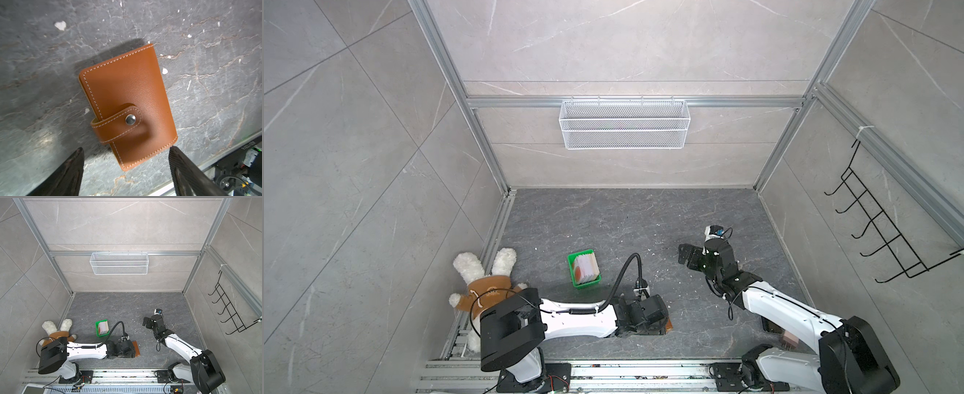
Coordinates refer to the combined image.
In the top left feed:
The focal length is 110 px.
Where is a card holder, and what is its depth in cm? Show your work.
Position in the image: (128, 105)
Edge pixels: (114, 57), (142, 162)
Span in pixels = √((142 − 114)² + (162 − 57)²) = 109 px
Physical span ≈ 10.5 cm
Depth = focal length × physical span ÷ span in pixels = 110 × 10.5 ÷ 109 = 10.6 cm
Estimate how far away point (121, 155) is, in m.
0.11
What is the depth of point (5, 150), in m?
0.09
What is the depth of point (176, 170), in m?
0.08
